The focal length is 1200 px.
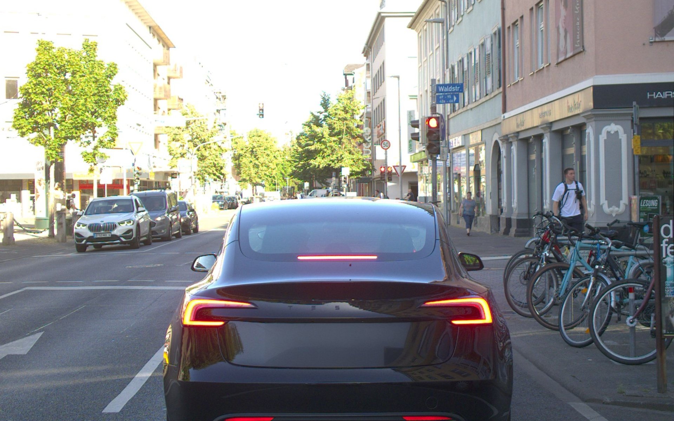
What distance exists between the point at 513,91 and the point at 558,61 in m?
7.11

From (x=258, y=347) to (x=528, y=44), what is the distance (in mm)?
33286

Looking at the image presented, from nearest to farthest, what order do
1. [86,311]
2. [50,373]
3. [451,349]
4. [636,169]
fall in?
1. [451,349]
2. [50,373]
3. [86,311]
4. [636,169]

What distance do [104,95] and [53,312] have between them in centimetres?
3057

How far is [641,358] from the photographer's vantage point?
400 inches

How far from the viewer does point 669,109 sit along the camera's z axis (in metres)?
26.8

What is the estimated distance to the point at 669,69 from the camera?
26.8 m

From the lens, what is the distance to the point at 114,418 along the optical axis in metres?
8.11

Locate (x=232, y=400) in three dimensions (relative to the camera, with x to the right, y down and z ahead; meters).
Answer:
(-0.49, 0.92, 5.75)

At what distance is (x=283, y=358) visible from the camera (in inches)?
226

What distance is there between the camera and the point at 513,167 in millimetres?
39153

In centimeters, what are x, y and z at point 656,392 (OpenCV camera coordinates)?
(238, 137, 892)

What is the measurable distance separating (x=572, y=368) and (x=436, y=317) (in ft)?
15.1

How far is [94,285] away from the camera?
1972 centimetres

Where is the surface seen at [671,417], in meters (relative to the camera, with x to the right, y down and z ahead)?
(2.27, 1.42, 8.11)

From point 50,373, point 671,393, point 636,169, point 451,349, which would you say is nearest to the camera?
point 451,349

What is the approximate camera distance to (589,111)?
28.7m

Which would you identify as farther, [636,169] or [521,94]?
[521,94]

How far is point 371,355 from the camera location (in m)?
5.76

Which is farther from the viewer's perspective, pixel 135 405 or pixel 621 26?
pixel 621 26

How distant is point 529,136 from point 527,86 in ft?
5.17

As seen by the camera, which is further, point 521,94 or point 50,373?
point 521,94

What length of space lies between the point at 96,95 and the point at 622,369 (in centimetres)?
3654
